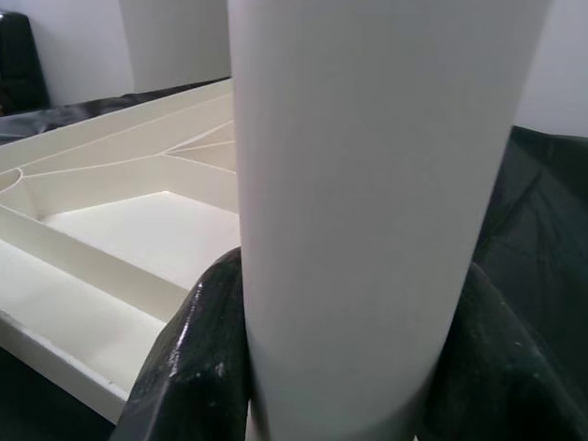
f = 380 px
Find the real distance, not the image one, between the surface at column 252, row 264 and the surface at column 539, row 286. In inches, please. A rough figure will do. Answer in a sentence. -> It comes to 9 inches.
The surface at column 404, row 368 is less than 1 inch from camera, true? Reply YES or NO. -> NO
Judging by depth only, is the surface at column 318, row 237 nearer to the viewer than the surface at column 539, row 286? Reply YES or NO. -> YES
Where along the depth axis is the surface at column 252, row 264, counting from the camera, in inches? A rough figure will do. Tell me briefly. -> Depth: 2 inches.
